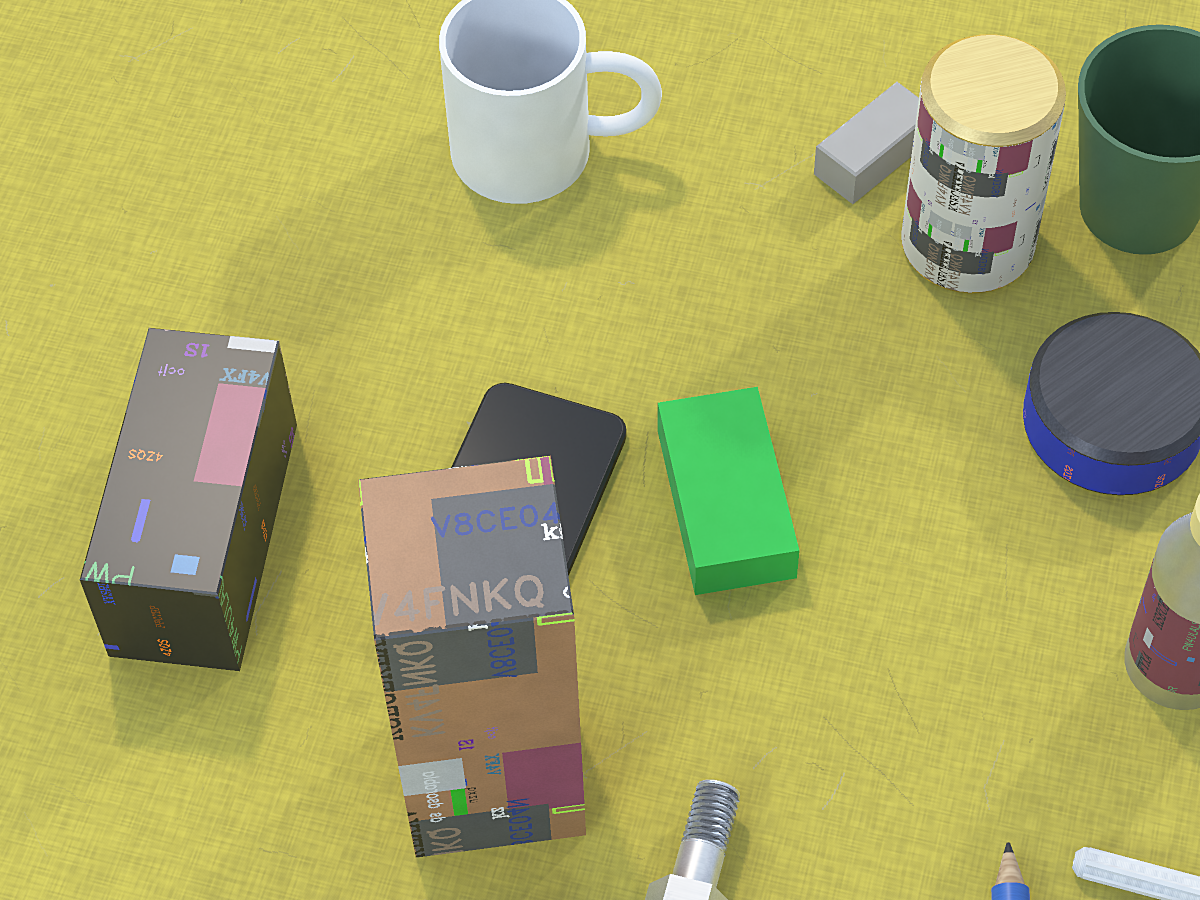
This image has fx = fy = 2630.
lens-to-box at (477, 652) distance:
0.98 m
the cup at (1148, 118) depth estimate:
1.30 m
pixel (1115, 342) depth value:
1.23 m
